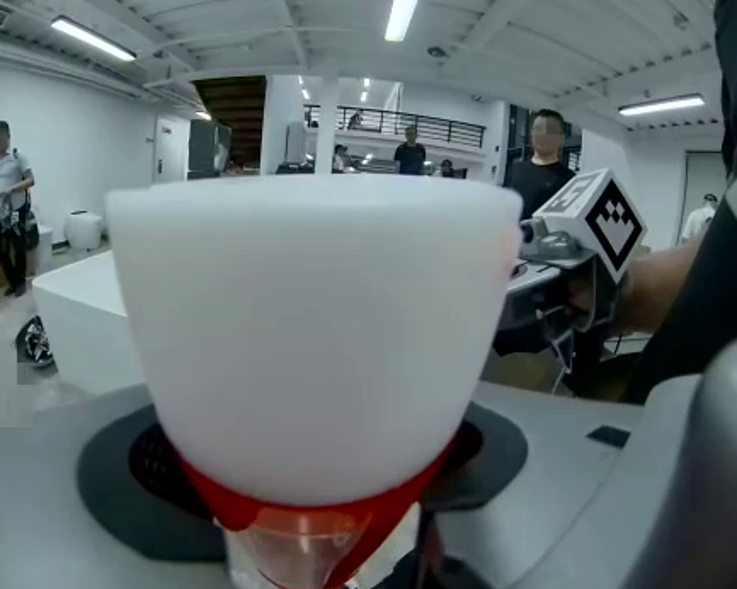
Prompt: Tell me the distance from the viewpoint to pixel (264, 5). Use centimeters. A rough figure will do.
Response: 140 cm

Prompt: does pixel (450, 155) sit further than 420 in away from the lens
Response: No

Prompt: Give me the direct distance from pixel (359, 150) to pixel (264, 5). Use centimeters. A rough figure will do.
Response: 664 cm

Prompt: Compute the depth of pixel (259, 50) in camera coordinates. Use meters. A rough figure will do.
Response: 2.21 m

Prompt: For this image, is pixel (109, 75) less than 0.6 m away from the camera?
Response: No

